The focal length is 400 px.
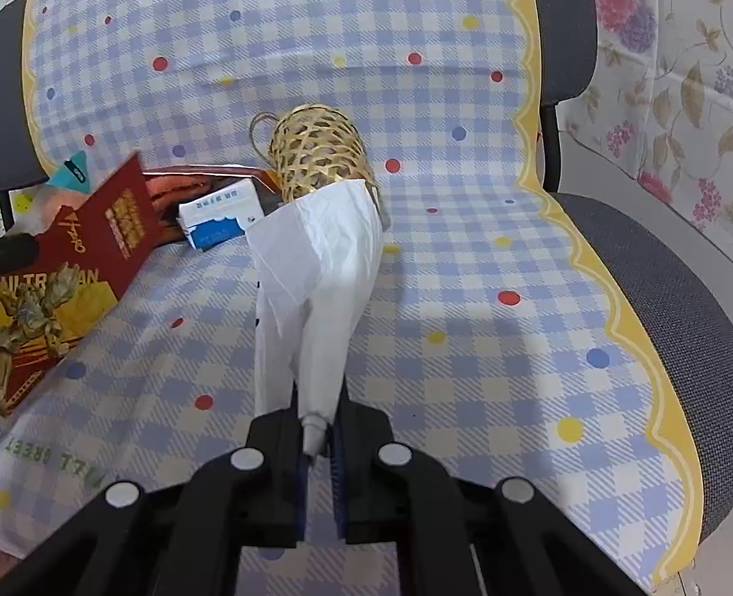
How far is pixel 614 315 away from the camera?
21.9 cm

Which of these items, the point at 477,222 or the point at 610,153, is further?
the point at 610,153

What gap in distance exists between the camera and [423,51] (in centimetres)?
31.7

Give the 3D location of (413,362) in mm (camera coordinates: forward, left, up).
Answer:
(211, -26, -35)

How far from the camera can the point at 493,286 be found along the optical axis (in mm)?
258

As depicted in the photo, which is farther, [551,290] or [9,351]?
[551,290]

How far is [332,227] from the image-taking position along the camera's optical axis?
0.144m

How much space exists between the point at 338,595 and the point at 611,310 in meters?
0.223

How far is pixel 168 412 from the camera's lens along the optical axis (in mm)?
179

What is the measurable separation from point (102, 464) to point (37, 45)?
1.550 feet

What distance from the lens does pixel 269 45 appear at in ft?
1.011

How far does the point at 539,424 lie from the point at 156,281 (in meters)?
0.276

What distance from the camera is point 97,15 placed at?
0.263 m

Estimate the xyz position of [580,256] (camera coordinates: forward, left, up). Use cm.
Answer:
(27.2, -16.5, 3.0)

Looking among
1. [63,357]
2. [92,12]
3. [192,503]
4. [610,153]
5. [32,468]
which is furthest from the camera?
[610,153]

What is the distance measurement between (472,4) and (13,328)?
0.448 meters

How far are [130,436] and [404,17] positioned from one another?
0.391 metres

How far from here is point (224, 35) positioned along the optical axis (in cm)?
29.8

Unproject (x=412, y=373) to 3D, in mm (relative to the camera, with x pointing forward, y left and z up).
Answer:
(205, -25, -39)

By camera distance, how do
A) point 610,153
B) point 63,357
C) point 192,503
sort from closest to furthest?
1. point 192,503
2. point 63,357
3. point 610,153

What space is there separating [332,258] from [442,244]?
187mm

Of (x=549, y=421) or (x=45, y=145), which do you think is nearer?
(x=549, y=421)

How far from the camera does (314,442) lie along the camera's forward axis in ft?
0.292
